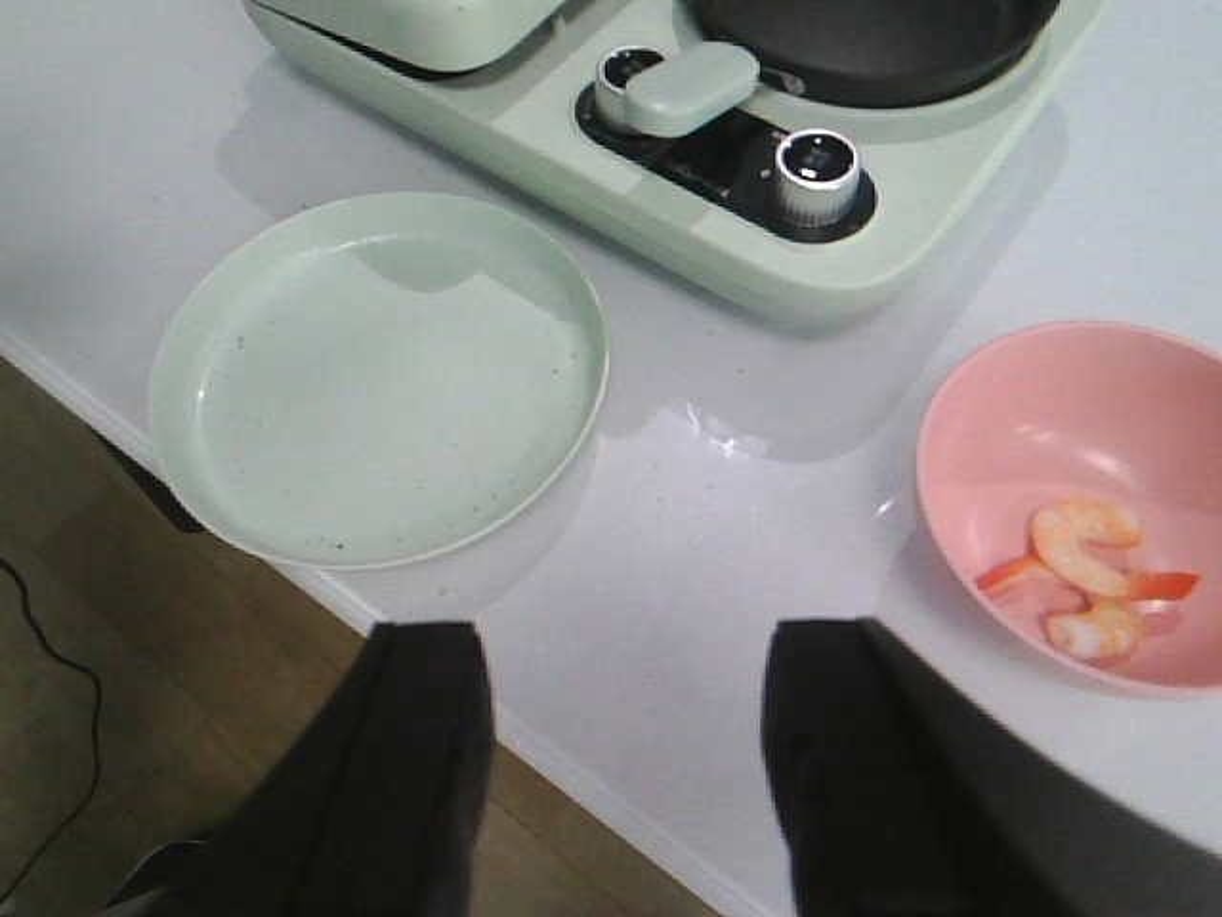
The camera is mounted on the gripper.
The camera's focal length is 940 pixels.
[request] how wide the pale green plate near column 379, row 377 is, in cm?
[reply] For the pale green plate near column 379, row 377, the width is 18.4 centimetres.
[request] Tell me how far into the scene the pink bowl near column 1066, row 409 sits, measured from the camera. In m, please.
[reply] The camera sees the pink bowl near column 1066, row 409 at a depth of 0.355 metres.
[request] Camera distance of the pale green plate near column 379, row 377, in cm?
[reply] The pale green plate near column 379, row 377 lies at roughly 40.2 centimetres from the camera.
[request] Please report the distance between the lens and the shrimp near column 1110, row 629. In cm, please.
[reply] The depth of the shrimp near column 1110, row 629 is 32.2 centimetres.
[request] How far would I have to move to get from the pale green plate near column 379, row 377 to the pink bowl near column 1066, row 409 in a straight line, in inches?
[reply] The pale green plate near column 379, row 377 and the pink bowl near column 1066, row 409 are 10.8 inches apart.
